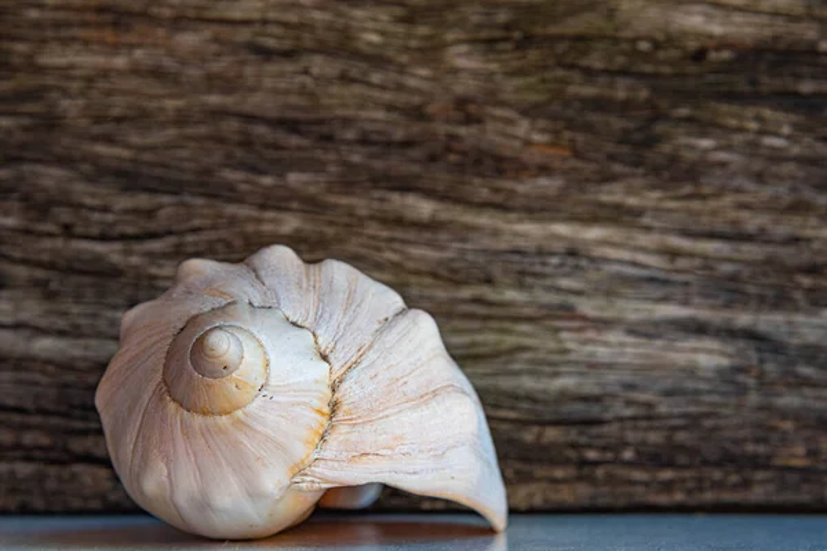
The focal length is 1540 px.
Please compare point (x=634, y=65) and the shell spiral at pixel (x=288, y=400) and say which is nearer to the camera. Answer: The shell spiral at pixel (x=288, y=400) is the nearer one.
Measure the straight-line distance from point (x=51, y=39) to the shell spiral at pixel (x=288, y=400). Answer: About 5.8 inches.
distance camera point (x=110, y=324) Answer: The depth is 17.1 inches.
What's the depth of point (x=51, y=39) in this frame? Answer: The depth is 17.2 inches.
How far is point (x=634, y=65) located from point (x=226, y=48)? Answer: 4.6 inches or so.
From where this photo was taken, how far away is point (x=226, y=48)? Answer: About 17.3 inches from the camera.
